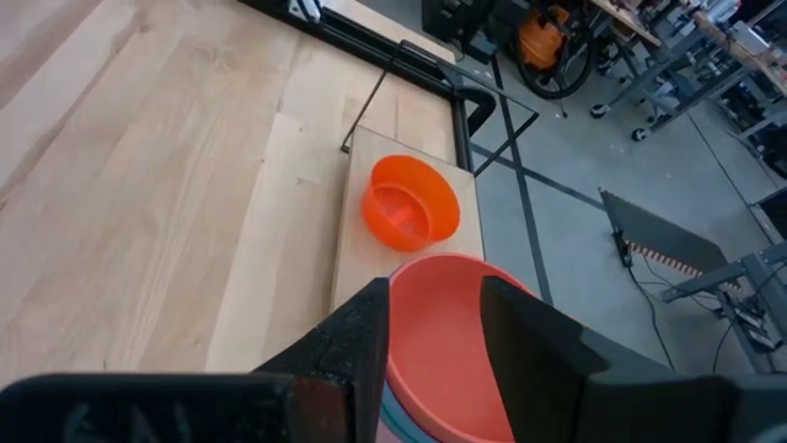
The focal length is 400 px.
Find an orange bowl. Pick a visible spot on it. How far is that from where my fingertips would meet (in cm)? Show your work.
Where the fingertips would meet: at (433, 292), depth ≈ 10.9 cm
Orange bowl: at (408, 202), depth ≈ 49.9 cm
Forward = object depth − fingertip depth = 49.9 − 10.9 = 39.0 cm
Right of the fingertips ≈ 0.7 cm
Down from the fingertips ≈ -4.7 cm
Straight-line distance = √(forward² + right² + down²) = √(39.0² + 0.7² + (-4.7)²) = 39.3 cm
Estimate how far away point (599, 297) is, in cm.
212.2
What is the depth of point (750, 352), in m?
2.16
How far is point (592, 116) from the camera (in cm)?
343.0
